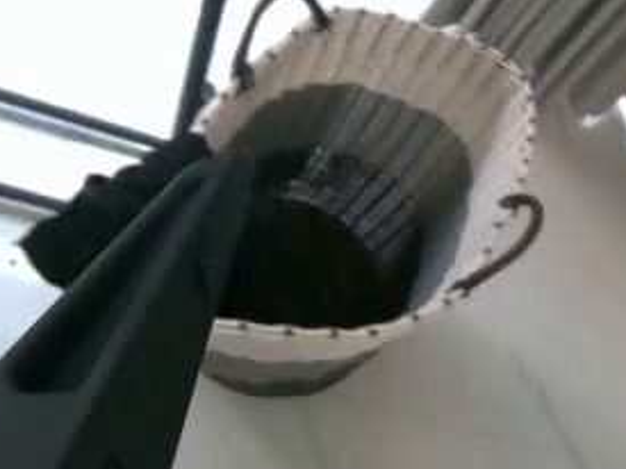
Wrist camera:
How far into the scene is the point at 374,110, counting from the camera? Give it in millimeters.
It's 1165 mm away.

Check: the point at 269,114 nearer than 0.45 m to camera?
no

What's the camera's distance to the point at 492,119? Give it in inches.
Roughly 40.5 in.

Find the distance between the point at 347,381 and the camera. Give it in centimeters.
The camera is 123.5 cm from the point at 347,381.

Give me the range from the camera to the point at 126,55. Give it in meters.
That's 1.329 m.

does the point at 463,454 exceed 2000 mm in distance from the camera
no

